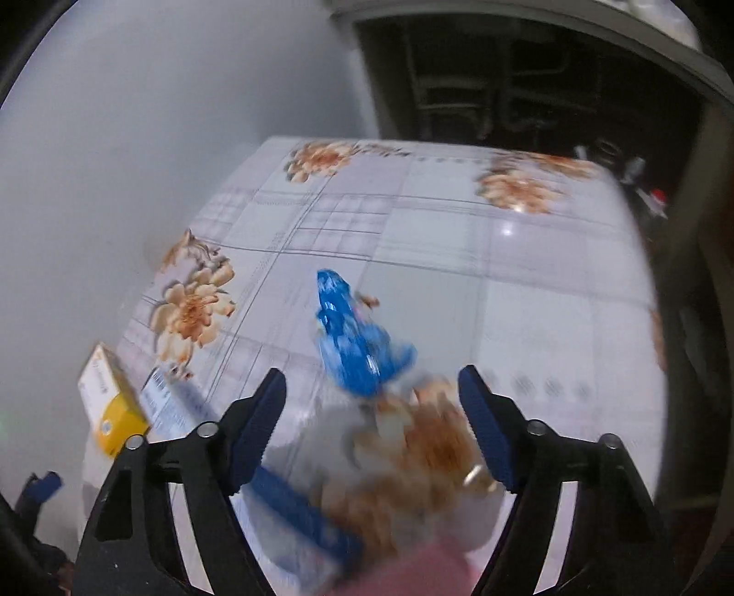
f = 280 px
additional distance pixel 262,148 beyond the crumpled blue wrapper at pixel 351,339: 24.2 cm
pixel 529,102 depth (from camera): 70.1 cm
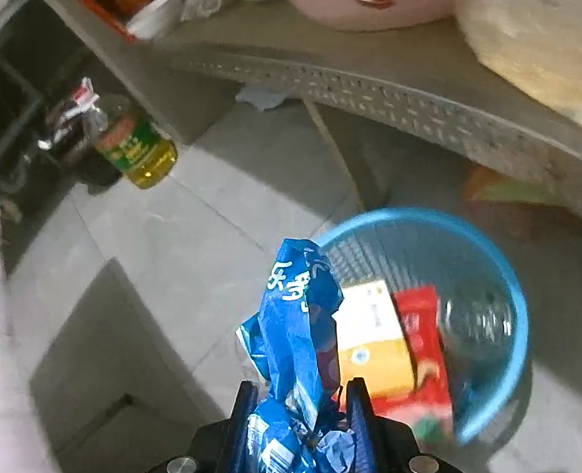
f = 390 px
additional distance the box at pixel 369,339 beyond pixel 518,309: 6.2 cm
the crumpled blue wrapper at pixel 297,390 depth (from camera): 9.1 cm
